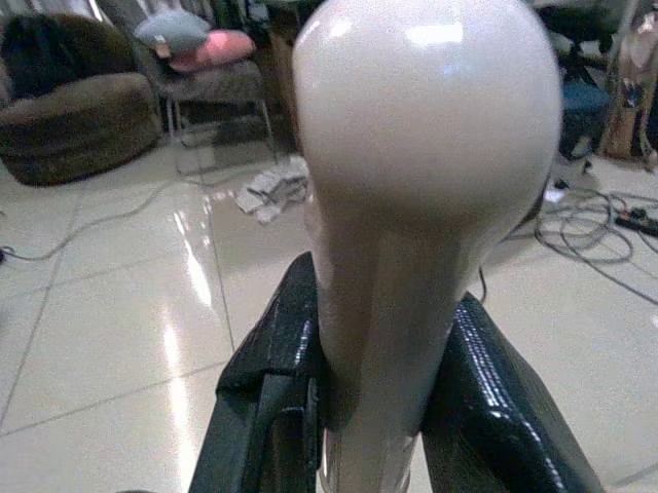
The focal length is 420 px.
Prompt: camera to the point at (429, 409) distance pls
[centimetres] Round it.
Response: 7 centimetres

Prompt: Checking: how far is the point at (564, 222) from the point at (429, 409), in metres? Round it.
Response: 1.35 metres

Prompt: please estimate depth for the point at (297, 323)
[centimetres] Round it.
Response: 6 centimetres

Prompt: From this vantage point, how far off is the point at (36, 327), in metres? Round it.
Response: 1.13 metres

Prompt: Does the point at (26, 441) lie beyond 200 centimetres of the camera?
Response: No

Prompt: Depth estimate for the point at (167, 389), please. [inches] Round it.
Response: 37 inches

